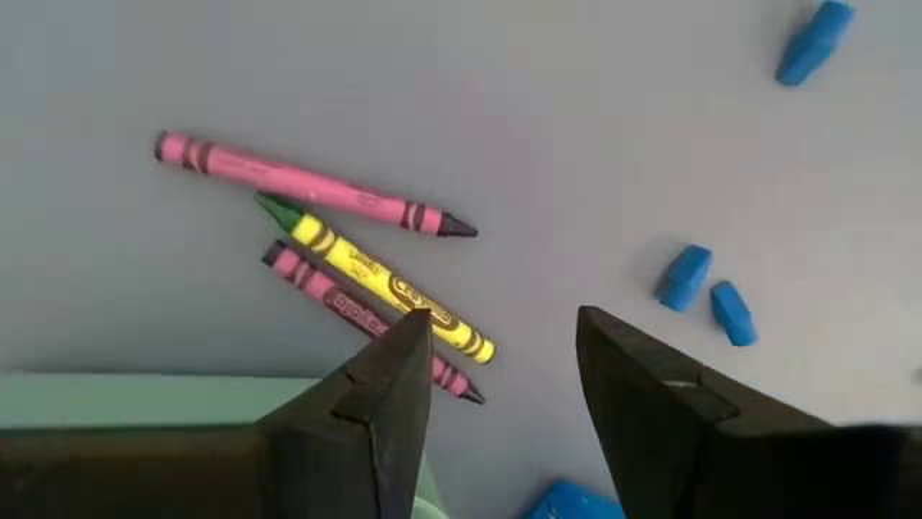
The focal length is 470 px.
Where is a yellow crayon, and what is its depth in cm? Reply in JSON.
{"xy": [298, 222], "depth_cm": 13.7}
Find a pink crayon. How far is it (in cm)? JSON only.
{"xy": [206, 157], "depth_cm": 12.6}
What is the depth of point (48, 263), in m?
0.133
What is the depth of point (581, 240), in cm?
16.4
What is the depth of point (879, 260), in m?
0.196
